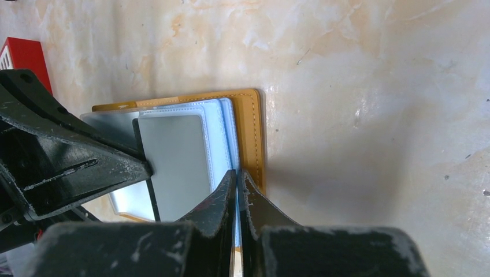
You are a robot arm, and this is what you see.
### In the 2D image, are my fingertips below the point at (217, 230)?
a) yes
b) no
b

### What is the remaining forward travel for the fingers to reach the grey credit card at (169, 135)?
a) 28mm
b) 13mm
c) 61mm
a

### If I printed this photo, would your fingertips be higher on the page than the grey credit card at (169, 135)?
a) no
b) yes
a

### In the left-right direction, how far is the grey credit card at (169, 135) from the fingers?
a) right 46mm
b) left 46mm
b

